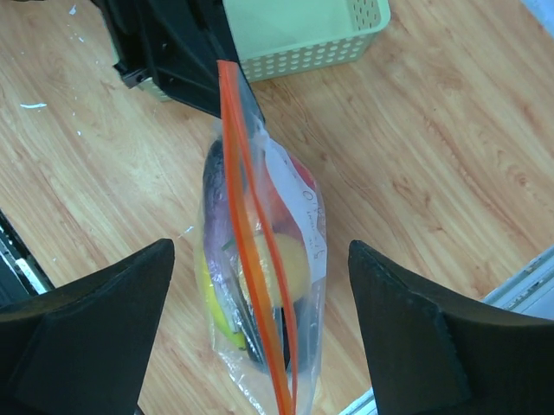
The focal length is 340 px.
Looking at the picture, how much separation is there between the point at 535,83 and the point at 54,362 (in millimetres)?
563

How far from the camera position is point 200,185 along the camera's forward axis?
0.427m

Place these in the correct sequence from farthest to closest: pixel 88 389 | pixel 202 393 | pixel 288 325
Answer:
pixel 202 393, pixel 288 325, pixel 88 389

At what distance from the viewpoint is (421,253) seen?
0.420m

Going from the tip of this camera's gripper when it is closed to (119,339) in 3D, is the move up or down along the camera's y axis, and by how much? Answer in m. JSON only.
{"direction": "down", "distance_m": 0.020}

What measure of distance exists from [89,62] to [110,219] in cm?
20.9

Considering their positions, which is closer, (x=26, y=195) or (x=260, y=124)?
(x=260, y=124)

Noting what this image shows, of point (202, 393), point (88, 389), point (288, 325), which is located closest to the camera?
point (88, 389)

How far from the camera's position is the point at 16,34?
44.1 centimetres

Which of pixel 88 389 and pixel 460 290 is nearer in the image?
pixel 88 389

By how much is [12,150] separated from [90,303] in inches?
18.31

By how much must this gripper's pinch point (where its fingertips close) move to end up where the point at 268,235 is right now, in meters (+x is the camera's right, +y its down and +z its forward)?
(0.003, -0.001, 0.054)

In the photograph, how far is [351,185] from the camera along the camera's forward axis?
1.398ft

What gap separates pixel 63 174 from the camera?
429mm

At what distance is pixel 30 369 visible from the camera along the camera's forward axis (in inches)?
2.49

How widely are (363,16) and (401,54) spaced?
0.254 ft

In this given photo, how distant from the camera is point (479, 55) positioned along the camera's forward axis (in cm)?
43.6

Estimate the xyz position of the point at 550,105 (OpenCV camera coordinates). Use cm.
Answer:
(35.6, -12.9, 43.1)

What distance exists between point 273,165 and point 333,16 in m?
0.315

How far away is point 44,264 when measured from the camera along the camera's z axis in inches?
16.58

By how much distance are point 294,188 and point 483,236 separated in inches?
12.39

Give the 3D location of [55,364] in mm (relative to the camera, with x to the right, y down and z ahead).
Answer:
(-46, 34, 70)

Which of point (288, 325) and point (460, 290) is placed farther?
point (460, 290)

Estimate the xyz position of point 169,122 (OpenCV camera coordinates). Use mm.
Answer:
(-136, -107, 433)

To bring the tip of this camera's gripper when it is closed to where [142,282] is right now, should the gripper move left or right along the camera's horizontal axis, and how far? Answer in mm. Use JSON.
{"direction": "left", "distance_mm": 39}

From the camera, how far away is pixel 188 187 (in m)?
0.427

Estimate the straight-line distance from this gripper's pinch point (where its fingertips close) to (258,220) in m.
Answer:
0.055
